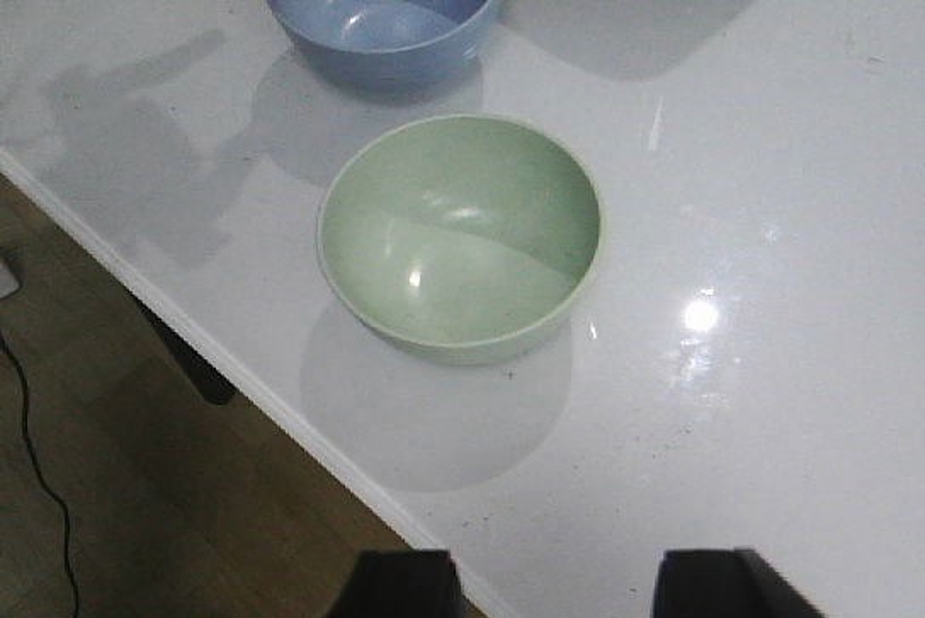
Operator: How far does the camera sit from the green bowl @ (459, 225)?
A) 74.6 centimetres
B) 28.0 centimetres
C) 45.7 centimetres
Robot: C
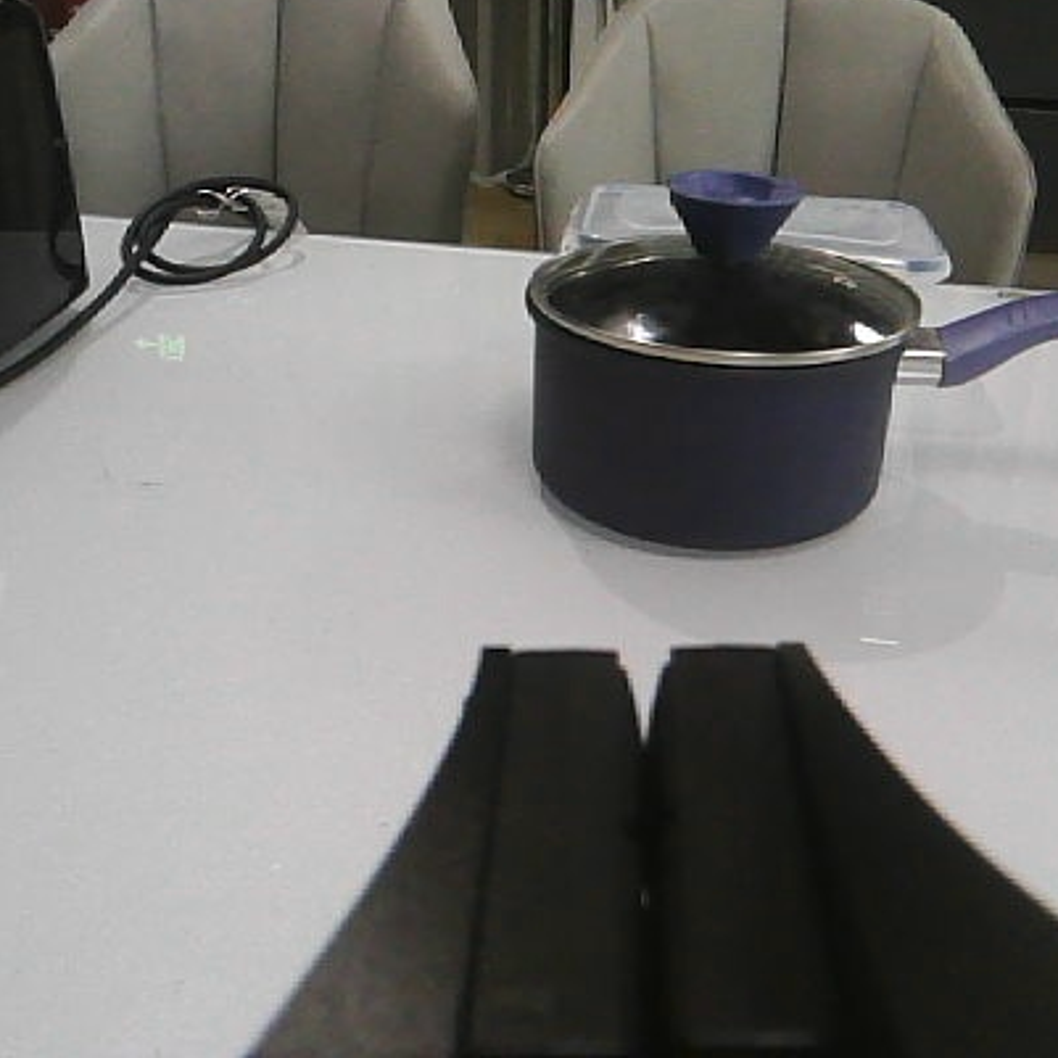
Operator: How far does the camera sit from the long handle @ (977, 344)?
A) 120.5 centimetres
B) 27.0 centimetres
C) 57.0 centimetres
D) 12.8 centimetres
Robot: C
